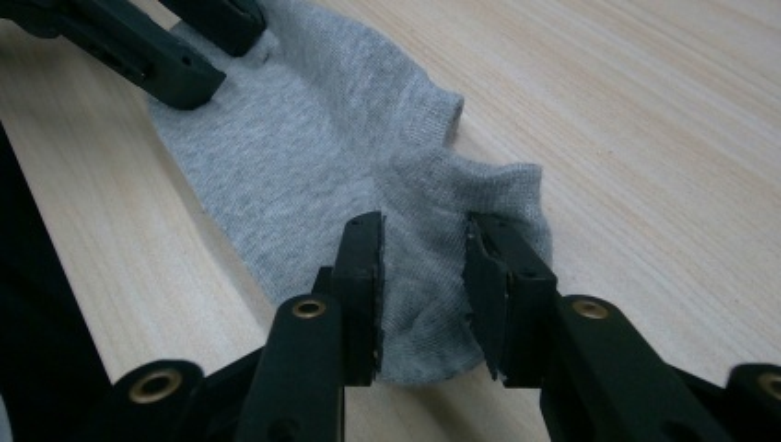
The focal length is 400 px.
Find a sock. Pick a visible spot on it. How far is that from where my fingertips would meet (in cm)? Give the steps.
Where the fingertips would meet: pixel (421, 244), depth ~ 11.2 cm
Sock: pixel (304, 139), depth ~ 12.7 cm
Forward = object depth - fingertip depth = 12.7 - 11.2 = 1.5 cm
Right of the fingertips ~ -3.6 cm
Down from the fingertips ~ -3.2 cm
Straight-line distance = sqrt(forward**2 + right**2 + down**2) = sqrt(1.5**2 + (-3.6)**2 + (-3.2)**2) = 5.0 cm
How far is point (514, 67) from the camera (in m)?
0.152
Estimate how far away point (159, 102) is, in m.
0.146
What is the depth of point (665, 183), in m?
0.127
